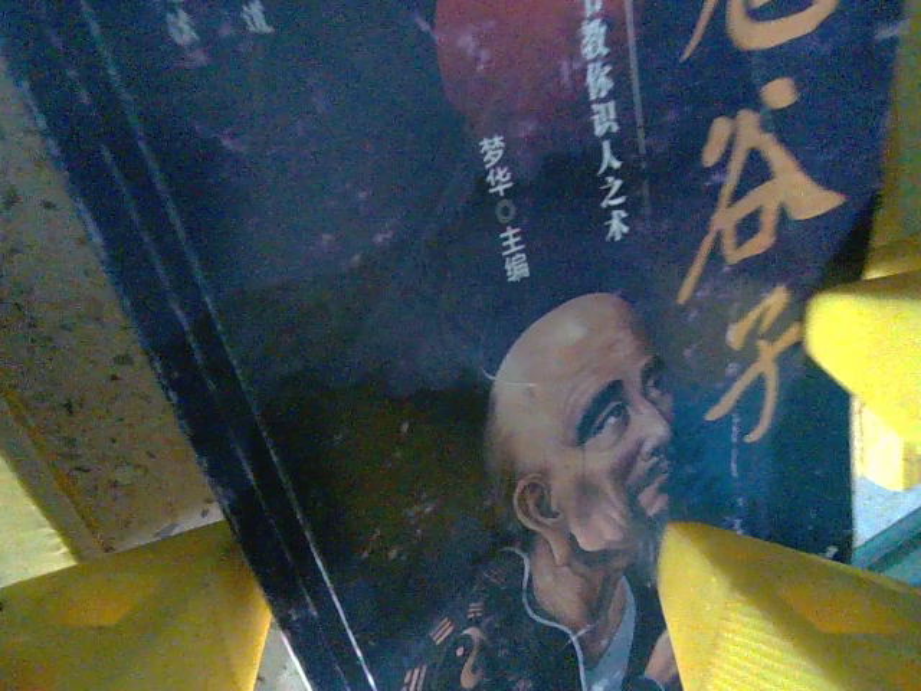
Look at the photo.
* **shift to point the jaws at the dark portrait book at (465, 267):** left by 0.001m, up by 0.046m
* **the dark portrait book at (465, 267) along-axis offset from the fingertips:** 0.011m
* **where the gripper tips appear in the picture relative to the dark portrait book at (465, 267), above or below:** below
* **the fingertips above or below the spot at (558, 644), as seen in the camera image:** above
